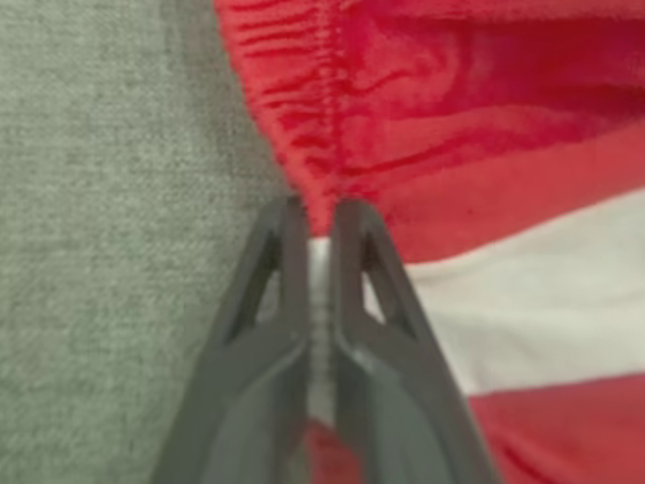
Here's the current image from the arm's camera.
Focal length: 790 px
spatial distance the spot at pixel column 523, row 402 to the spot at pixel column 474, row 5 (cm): 5.7
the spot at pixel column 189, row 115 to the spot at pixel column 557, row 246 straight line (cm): 5.8
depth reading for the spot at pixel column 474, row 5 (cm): 11.5
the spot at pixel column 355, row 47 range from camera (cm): 11.6
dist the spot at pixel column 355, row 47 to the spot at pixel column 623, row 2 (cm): 3.9
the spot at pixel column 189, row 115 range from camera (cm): 11.9
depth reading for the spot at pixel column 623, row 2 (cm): 11.2
